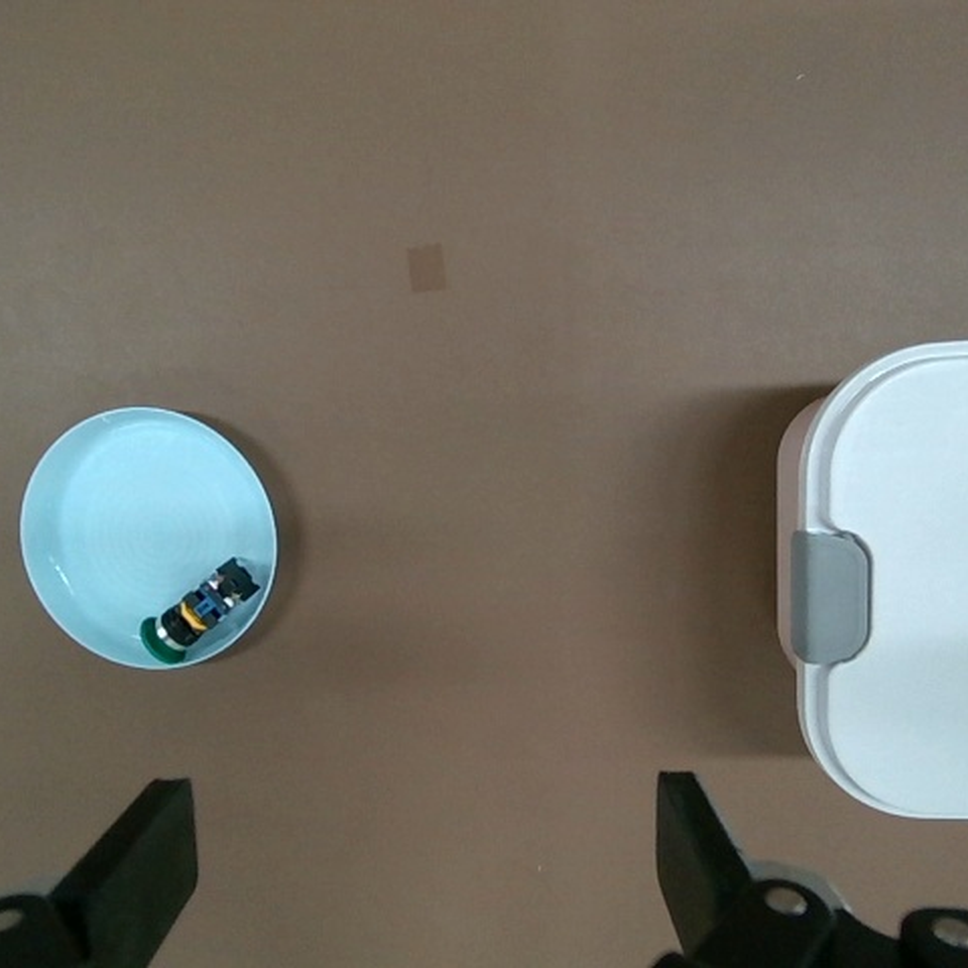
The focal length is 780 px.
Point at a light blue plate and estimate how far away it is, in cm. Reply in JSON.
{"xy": [140, 503], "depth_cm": 55.5}
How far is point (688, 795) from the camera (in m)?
0.136
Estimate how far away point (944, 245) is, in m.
0.491
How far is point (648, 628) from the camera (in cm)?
53.8
